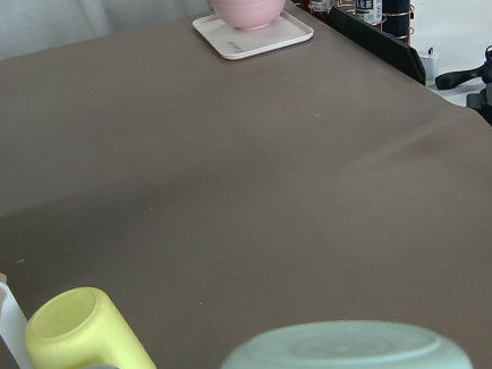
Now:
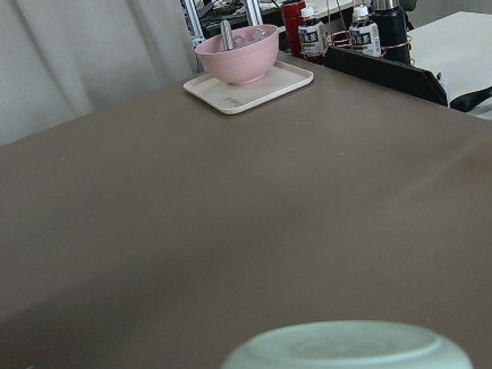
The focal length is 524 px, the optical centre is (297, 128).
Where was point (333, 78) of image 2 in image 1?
[331, 38]
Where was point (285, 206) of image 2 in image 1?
[256, 156]
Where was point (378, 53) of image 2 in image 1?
[378, 20]
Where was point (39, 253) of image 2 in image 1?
[41, 164]
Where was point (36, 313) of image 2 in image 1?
[33, 217]
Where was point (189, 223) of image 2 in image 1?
[173, 158]
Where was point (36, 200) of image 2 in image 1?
[44, 115]
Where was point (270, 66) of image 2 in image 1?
[276, 16]
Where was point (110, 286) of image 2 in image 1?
[97, 203]
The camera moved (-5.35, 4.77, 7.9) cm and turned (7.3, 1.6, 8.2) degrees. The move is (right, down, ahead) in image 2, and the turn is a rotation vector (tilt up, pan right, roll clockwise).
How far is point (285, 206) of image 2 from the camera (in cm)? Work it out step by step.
In image 1: (256, 156)
Lens distortion: small
Without the rotation = (256, 156) rotated by (-7.3, -1.6, -8.2) degrees = (250, 230)
Parallax in x = 250 - 285 = -35 px
Pixels from centre = 250 - 297 = -47 px
Depth = (focal length * move right - pixels from centre * move ahead) / parallax = (524 * (-5.35) - (-47) * 7.9) / (-35) = (-2803.4 - (-371.3)) / (-35) = -2432.1 / (-35) = 69.5 cm
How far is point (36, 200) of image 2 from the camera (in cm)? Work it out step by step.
In image 1: (44, 115)
Lens distortion: small
Without the rotation = (44, 115) rotated by (-7.3, -1.6, -8.2) degrees = (29, 220)
Parallax in y = 220 - 200 = 20 px
Pixels from centre = 220 - 128 = 92 px
Depth = (focal length * move down - pixels from centre * move ahead) / parallax = (524 * 4.77 - 92 * 7.9) / 20 = (2499.48 - 726.8) / 20 = 1772.68 / 20 = 88.6 cm
